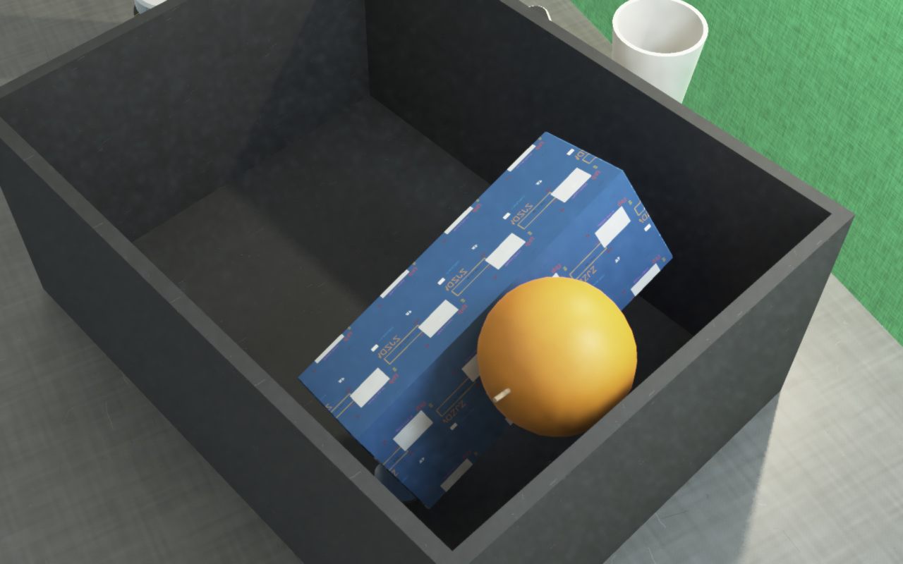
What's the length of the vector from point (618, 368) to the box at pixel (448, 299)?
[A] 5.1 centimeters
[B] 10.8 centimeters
B
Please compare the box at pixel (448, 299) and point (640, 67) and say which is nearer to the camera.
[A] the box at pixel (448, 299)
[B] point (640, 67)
A
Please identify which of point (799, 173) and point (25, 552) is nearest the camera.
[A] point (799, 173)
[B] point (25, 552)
B
